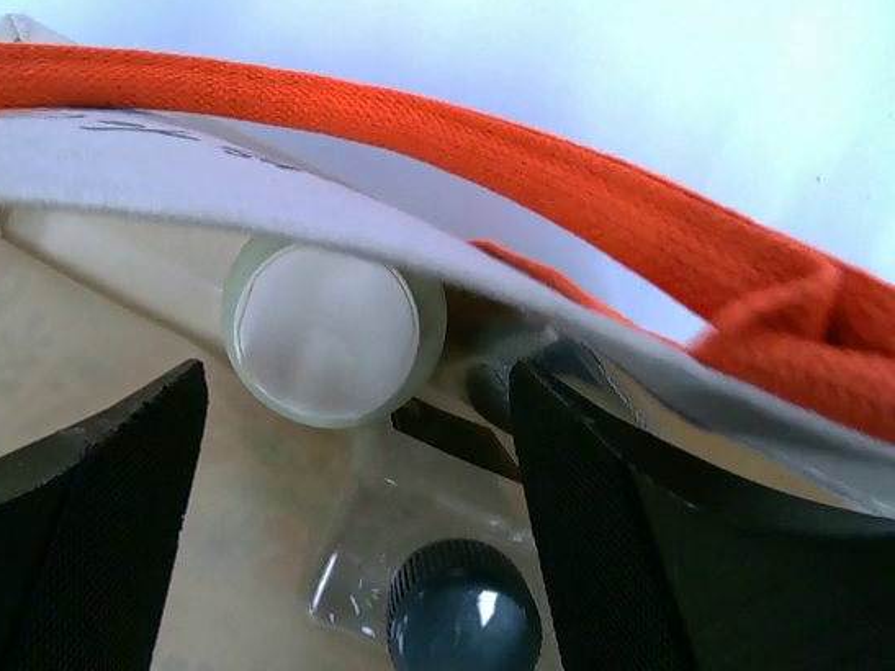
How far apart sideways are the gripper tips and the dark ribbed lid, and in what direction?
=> 1.0 inches right
